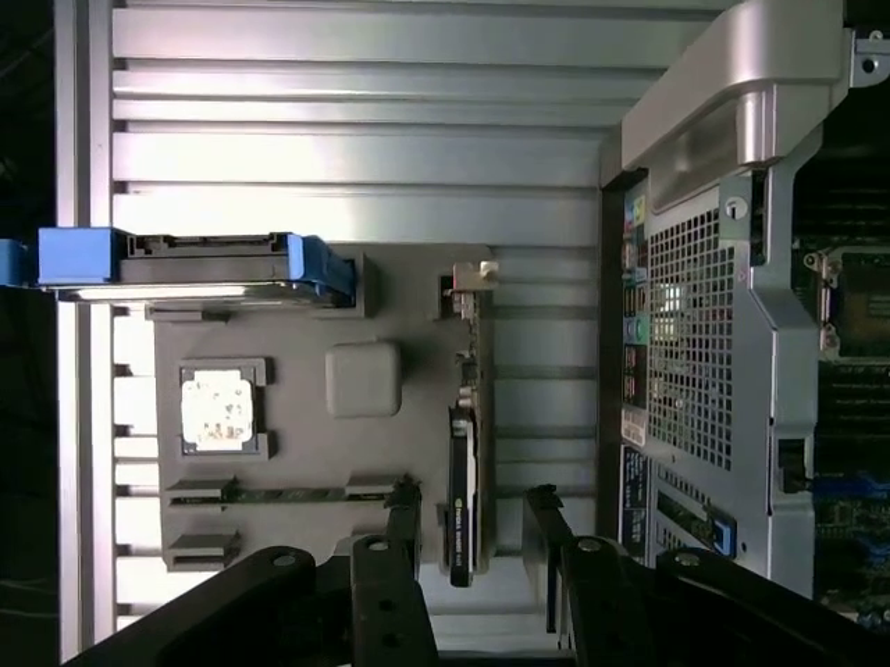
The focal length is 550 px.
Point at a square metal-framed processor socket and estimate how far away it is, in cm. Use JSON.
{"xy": [220, 389], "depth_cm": 34.1}
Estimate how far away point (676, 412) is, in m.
0.272
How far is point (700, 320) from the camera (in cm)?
25.0
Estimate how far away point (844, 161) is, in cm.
34.2
